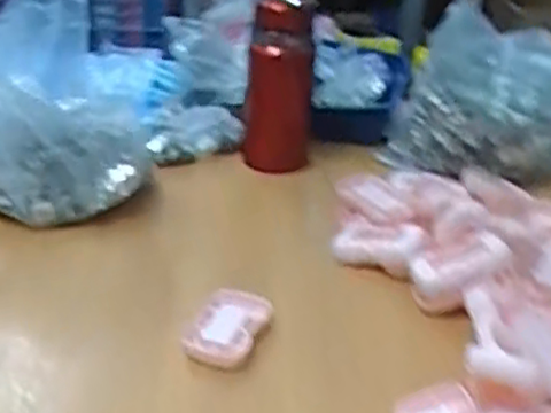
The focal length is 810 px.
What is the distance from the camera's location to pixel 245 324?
28.53 inches

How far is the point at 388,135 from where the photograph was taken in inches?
42.86

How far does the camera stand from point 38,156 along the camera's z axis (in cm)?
90.4

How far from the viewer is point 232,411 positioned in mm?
642

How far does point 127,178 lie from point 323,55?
1.240 feet

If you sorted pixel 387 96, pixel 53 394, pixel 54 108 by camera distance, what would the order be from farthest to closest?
pixel 387 96 → pixel 54 108 → pixel 53 394

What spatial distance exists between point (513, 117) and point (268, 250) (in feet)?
1.16

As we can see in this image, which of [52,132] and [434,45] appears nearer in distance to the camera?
[52,132]

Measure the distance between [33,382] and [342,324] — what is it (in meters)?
0.28

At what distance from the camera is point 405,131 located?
105.6 centimetres

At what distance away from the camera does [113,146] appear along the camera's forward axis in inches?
36.86

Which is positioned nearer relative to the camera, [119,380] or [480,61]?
[119,380]

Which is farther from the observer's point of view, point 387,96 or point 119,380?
point 387,96

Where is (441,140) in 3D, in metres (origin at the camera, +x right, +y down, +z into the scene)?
(0.206, -0.083, 1.037)

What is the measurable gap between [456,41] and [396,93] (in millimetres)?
158

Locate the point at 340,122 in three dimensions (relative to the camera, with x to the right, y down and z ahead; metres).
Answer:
(0.092, -0.121, 1.171)

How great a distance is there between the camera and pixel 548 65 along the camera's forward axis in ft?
3.25

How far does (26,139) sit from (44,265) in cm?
14.4

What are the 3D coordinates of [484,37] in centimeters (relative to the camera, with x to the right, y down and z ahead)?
(26.2, -21.3, 104.5)

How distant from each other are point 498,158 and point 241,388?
0.50 meters

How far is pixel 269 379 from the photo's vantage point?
0.69m

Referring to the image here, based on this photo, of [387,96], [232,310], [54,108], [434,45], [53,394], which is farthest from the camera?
[387,96]

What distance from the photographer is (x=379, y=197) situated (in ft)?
3.08
